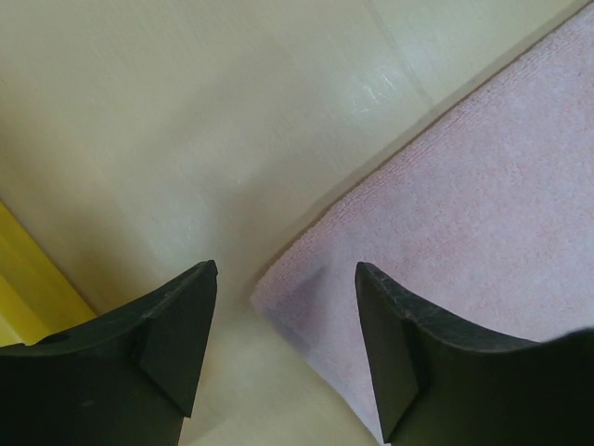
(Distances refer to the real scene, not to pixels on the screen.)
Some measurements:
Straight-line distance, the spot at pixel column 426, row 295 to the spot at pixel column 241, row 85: 14.0 cm.
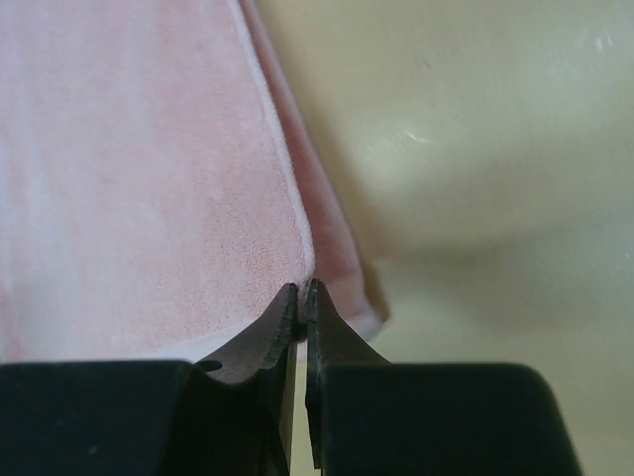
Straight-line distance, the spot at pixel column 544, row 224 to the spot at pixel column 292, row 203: 9.9 cm.
